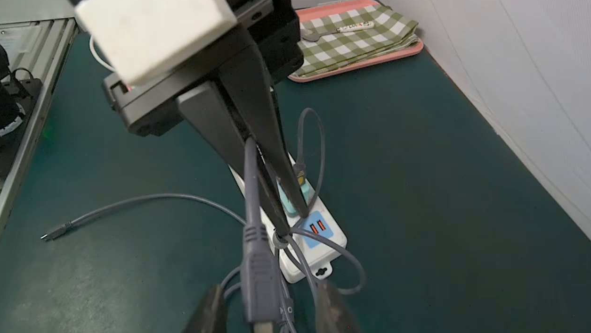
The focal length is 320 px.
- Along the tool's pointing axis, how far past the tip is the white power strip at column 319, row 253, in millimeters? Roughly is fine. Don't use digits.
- Two hundred one millimetres
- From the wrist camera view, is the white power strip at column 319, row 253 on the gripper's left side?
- No
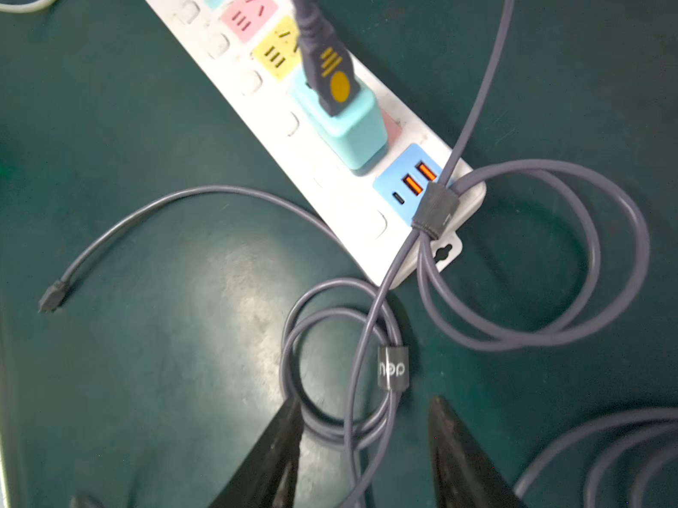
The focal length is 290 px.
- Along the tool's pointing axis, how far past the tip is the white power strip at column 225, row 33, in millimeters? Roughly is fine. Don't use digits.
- One hundred ninety-one millimetres
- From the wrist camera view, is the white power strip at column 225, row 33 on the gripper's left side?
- Yes
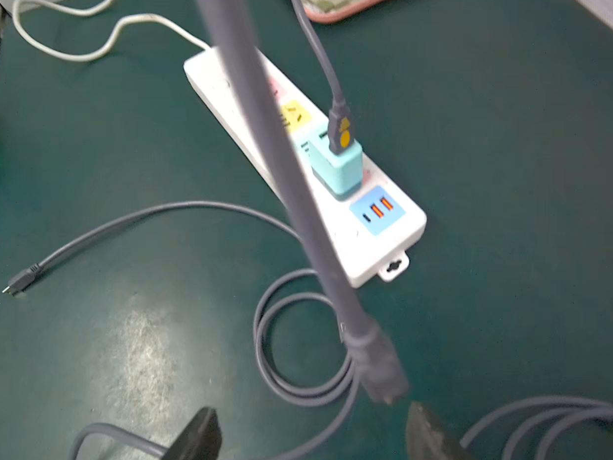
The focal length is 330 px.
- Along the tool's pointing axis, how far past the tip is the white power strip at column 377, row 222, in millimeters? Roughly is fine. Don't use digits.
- One hundred eighty-two millimetres
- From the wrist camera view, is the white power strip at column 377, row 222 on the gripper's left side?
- No
